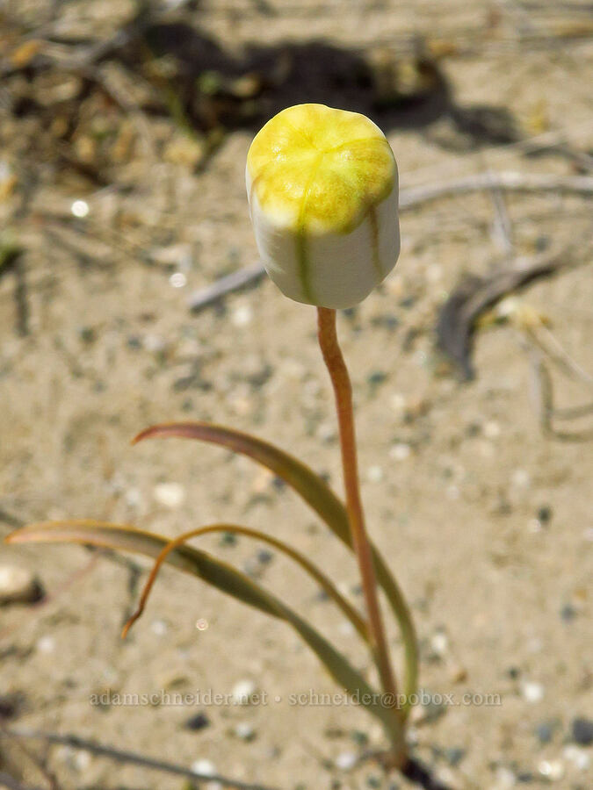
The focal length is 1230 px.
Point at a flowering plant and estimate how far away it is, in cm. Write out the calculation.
Position in the image: (329, 273)
Edges: (318, 104), (386, 763)
Size in pixels = √((386 - 318)² + (763 - 104)²) = 662 px
Physical size ≈ 7.0 cm
Distance = focal length × physical size / size in pixels = 1230 × 7.0 / 662 = 13.0 cm
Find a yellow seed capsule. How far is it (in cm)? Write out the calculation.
Position in the image: (323, 204)
Edges: (309, 104), (339, 306)
Size in pixels = √((339 - 309)² + (306 - 104)²) = 204 px
Physical size ≈ 2.1 cm
Distance = focal length × physical size / size in pixels = 1230 × 2.1 / 204 = 12.7 cm
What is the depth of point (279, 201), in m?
0.124
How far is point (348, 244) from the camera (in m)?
0.125
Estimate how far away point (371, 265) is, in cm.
13.1
